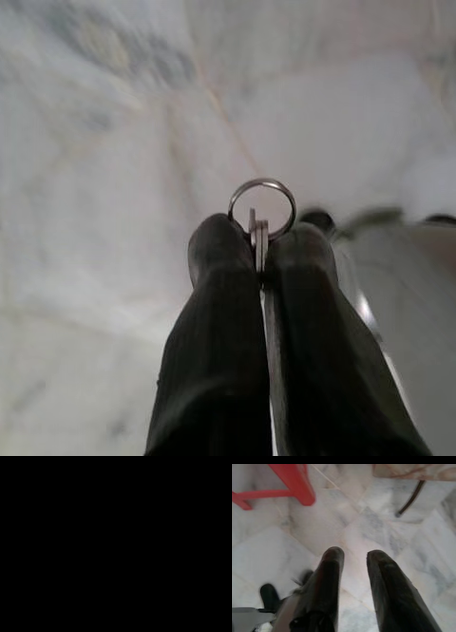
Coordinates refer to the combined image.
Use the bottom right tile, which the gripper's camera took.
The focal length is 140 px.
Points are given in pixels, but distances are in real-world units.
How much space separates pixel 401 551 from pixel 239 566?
2.447 ft

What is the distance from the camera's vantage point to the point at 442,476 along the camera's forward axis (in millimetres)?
437

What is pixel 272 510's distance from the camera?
2.092 feet

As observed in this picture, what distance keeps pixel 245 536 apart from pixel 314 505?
339 mm

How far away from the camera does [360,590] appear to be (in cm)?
65.4

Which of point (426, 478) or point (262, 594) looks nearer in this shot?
point (426, 478)

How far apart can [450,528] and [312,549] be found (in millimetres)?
709

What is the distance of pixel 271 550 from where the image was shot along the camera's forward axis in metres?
0.63

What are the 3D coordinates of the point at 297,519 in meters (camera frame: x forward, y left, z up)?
(0.644, 0.209, 0.120)

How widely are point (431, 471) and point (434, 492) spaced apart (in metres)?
0.39

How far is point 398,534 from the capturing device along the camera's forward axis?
681 millimetres

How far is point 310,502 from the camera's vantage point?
2.067 feet

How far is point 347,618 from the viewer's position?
2.113ft

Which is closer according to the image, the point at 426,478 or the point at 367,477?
the point at 426,478

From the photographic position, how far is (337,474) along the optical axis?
66.9cm

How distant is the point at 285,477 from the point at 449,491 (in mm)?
824

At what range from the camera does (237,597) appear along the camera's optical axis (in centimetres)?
61.2

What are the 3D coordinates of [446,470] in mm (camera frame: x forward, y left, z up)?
(411, -305, 221)

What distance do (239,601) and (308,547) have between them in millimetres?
378

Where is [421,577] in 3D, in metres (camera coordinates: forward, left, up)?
(0.692, -0.390, -0.156)
